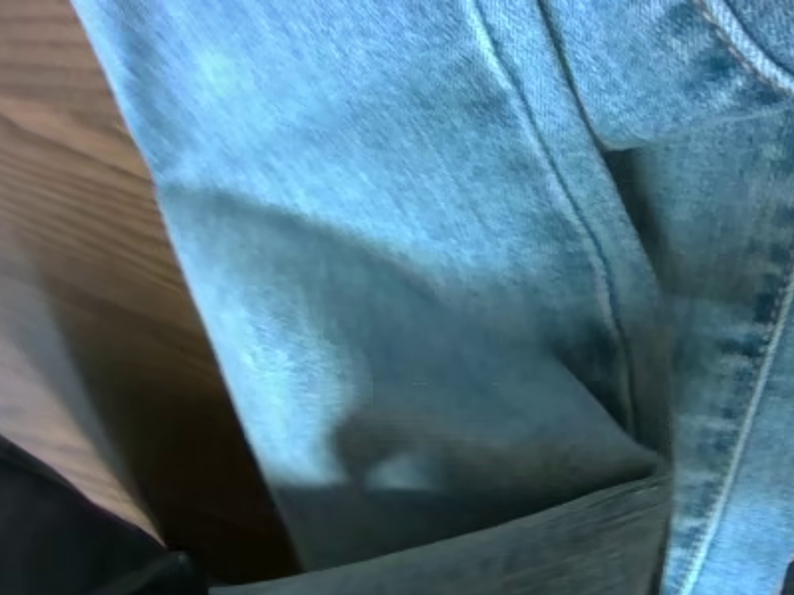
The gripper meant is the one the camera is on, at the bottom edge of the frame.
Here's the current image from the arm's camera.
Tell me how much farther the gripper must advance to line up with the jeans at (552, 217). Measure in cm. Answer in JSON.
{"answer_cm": 7.1}

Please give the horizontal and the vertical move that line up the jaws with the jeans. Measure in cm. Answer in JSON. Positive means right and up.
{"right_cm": 1.3, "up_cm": 3.9}

